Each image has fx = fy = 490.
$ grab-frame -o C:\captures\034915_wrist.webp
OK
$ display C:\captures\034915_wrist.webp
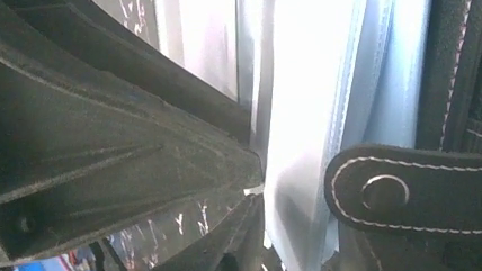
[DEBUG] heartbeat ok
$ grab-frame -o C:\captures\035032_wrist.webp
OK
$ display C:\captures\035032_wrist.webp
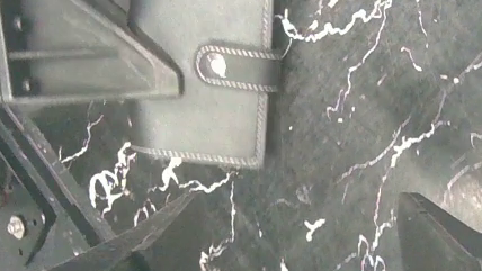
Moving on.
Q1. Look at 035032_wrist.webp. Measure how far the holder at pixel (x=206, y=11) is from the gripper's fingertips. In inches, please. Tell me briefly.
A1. Approximately 5.0 inches.

